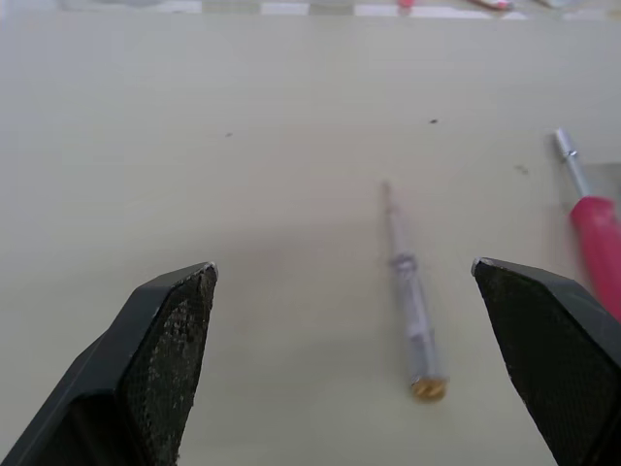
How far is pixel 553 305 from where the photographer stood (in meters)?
0.071

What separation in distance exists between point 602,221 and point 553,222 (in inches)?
0.88

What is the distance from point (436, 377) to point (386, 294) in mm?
37

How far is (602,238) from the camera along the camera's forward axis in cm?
18.0

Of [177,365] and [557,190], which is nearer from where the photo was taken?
[177,365]

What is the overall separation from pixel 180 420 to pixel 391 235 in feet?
0.413

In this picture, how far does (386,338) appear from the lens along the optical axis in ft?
0.462

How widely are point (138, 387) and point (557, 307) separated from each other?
0.074 metres

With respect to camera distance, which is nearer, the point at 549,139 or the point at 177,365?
the point at 177,365

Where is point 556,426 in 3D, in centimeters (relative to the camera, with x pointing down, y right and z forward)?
(3.6, 4.6, 7.0)

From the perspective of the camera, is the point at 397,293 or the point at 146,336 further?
the point at 397,293

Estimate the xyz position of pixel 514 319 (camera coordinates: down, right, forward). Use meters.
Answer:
(0.019, 0.046, 0.085)

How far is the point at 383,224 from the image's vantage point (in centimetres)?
18.2

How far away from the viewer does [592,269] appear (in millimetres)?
176

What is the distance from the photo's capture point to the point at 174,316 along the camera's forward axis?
7.4cm

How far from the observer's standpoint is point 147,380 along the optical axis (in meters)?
0.062

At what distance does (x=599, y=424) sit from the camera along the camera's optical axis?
6.0cm
